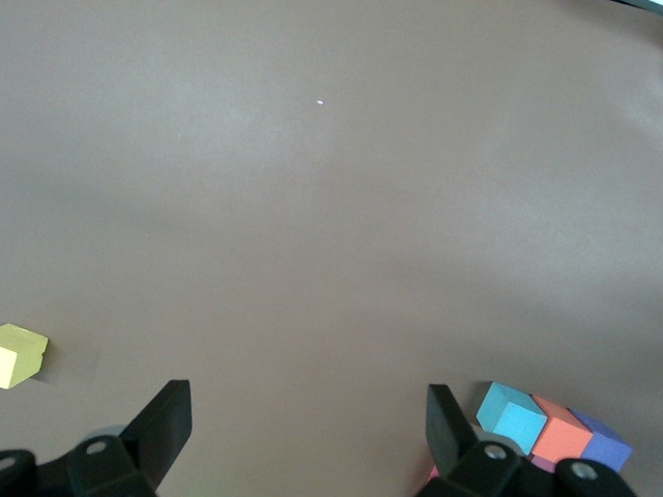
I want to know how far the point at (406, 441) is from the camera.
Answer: About 0.606 m
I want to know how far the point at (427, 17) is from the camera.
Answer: About 0.516 m
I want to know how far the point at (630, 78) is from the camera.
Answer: About 0.520 m
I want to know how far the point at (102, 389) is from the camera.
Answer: About 0.609 m
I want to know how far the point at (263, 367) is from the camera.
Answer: About 0.595 m
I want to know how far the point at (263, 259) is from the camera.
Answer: About 0.571 m
